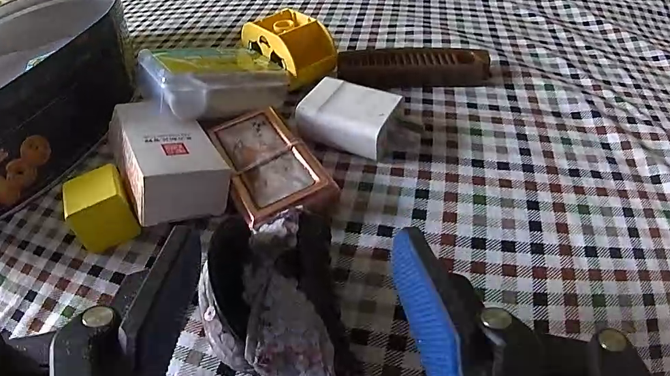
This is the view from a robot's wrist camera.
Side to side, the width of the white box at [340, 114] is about 5.0 cm.
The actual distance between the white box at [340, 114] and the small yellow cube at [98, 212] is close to 12.5 cm.
